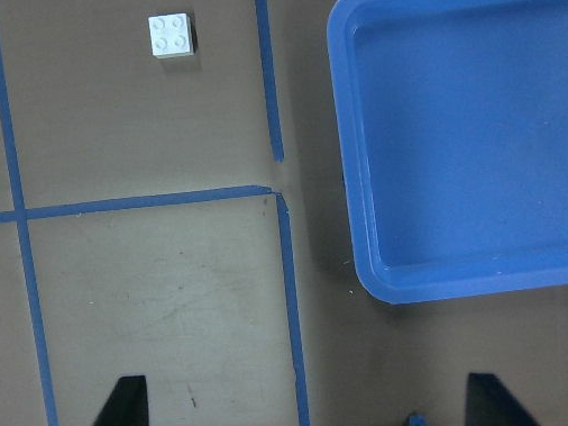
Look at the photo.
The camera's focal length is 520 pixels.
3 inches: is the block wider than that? No.
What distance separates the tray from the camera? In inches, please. About 17.9 inches from the camera.
